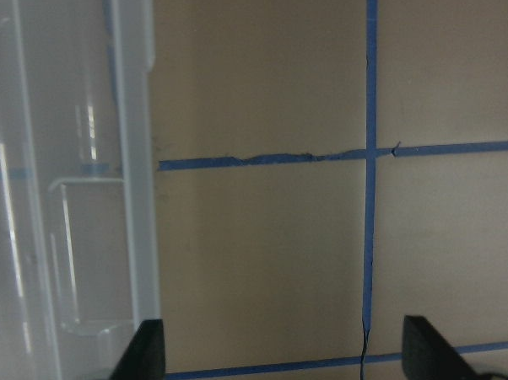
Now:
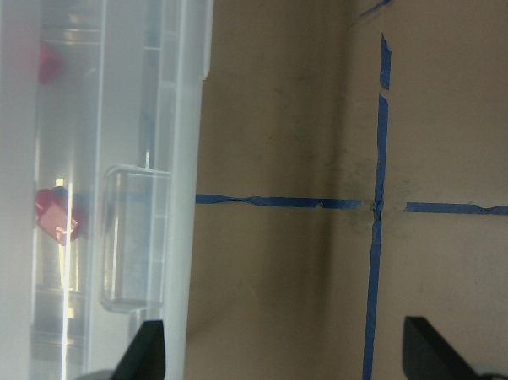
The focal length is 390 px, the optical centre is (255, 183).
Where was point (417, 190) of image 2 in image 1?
[168, 146]
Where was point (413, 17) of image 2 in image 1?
out of view
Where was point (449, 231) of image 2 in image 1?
[209, 186]
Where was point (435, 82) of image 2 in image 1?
[169, 26]
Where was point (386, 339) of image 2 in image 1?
[162, 300]
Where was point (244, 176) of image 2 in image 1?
out of view
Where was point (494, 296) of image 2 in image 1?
[264, 246]
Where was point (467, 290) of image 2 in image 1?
[236, 243]
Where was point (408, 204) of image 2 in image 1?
[160, 162]
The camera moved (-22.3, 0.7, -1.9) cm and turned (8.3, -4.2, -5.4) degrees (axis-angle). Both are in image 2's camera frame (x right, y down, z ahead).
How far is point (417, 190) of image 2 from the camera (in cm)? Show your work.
Same point in image 1: (168, 146)
Lens distortion: small
With the camera's turn undone = (168, 146) rotated by (-8.3, 4.2, 5.4) degrees = (199, 196)
Shift in x = 199 - 417 = -218 px
Pixels from centre = 199 - 255 = -56 px
Depth = (focal length * move right - pixels from centre * move ahead) / shift = (390 * (-22.3) - (-56) * (-1.9)) / (-218) = (-8697 - 106.4) / (-218) = -8803.4 / (-218) = 40.4 cm
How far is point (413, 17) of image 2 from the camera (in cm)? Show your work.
Same point in image 1: out of view, so can't triangulate
Depth by eye ≈ 39.0 cm
